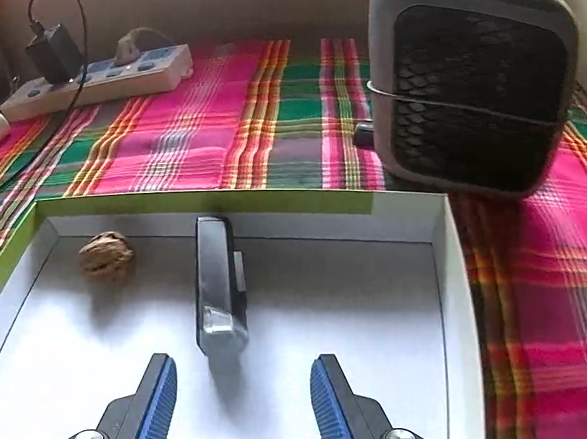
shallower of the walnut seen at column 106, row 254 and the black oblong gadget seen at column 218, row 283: black oblong gadget
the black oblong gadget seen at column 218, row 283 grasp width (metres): 0.02
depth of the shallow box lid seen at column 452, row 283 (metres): 0.16
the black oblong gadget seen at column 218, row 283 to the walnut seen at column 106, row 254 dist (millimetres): 72
